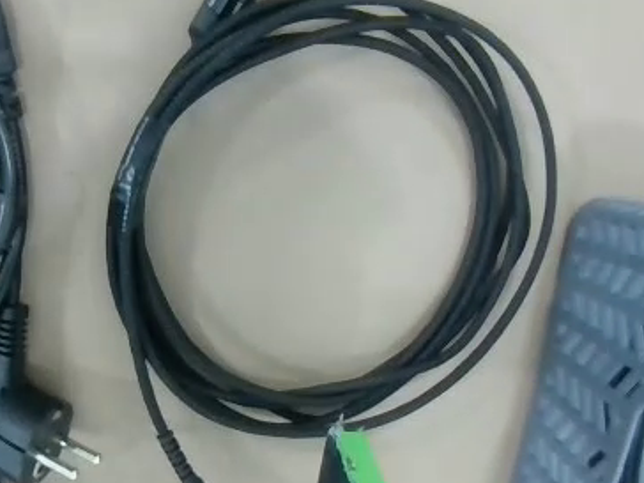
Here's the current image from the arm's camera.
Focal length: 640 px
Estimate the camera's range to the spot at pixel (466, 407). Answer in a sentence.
The depth at the spot at pixel (466, 407) is 26.9 cm.
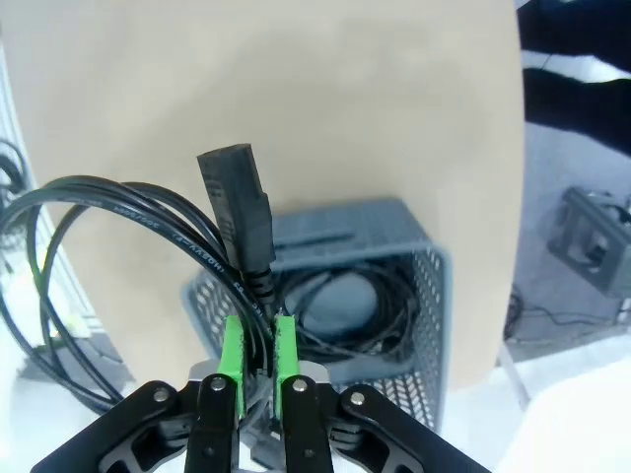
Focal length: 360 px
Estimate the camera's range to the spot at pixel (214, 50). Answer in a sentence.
The depth at the spot at pixel (214, 50) is 30.2 cm.
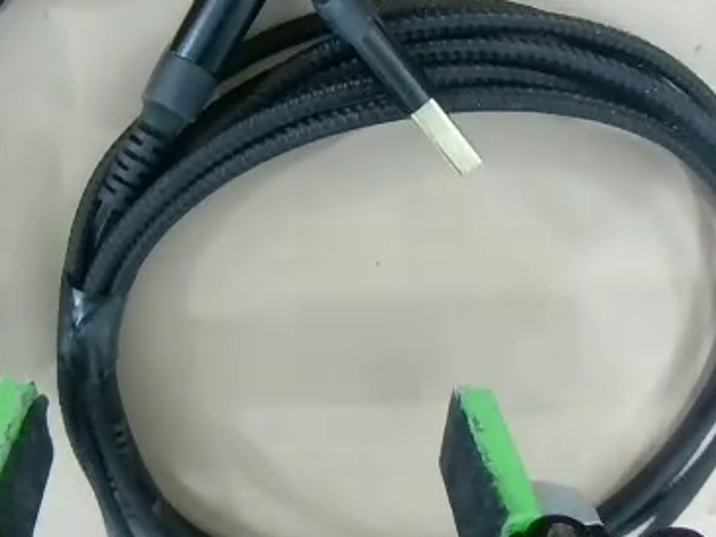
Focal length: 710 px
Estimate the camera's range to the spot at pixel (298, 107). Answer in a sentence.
The depth at the spot at pixel (298, 107) is 11.8 cm.
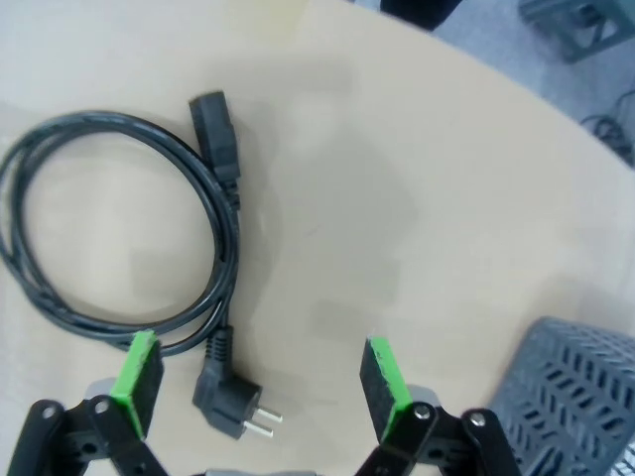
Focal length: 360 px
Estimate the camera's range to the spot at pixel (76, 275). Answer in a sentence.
The depth at the spot at pixel (76, 275) is 18.8 cm.
